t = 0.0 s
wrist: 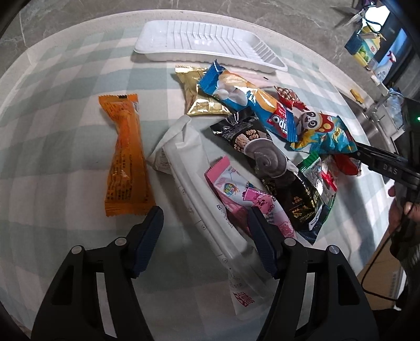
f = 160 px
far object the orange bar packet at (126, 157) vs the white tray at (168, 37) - the white tray
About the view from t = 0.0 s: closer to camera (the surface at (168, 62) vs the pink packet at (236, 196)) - the pink packet at (236, 196)
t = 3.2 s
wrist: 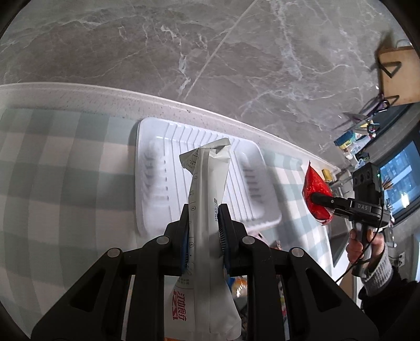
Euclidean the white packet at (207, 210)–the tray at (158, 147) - 19.6cm
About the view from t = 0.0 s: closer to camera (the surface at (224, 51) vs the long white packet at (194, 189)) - the long white packet at (194, 189)
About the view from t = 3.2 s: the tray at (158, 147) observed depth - 26.5cm
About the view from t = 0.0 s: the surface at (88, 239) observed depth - 9.8cm
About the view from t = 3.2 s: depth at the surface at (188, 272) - 7.8cm
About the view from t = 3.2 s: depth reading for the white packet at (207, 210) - 9.8cm
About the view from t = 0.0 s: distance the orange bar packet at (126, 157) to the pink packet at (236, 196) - 8.4cm
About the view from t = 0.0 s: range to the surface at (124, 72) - 18.2cm
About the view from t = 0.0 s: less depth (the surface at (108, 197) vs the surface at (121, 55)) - the surface at (108, 197)
